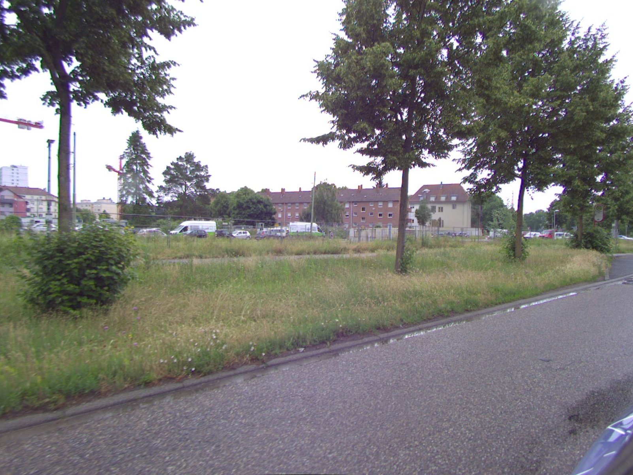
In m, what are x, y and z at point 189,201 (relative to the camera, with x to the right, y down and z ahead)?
(-25.33, -6.90, 77.37)

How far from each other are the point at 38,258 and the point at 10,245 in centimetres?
1039

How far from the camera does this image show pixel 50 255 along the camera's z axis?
6.58m

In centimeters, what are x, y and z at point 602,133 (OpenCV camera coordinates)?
(1178, -414, 1652)

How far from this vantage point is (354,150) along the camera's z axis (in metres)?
12.6

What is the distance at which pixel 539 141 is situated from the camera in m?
18.6

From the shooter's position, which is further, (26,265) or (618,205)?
(618,205)

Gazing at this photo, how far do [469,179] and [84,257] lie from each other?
19.3 m

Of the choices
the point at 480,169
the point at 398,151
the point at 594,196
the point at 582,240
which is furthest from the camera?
the point at 582,240

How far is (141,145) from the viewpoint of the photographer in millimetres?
70766

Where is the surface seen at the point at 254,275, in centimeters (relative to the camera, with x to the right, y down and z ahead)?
(-192, 113, 1212)

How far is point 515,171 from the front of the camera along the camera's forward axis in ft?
66.6

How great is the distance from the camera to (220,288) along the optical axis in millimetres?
9074

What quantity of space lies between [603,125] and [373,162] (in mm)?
11130

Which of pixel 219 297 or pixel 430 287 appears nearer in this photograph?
pixel 219 297

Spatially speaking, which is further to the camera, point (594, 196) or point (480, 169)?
point (594, 196)

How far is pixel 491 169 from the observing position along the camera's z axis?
68.5ft

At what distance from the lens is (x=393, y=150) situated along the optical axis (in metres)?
12.7

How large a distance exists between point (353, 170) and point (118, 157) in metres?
69.6

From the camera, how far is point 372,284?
8.11 metres

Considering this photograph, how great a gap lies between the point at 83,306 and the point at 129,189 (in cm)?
7131

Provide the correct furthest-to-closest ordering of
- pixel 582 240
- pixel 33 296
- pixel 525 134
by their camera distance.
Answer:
pixel 582 240
pixel 525 134
pixel 33 296

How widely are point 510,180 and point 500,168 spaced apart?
2157mm
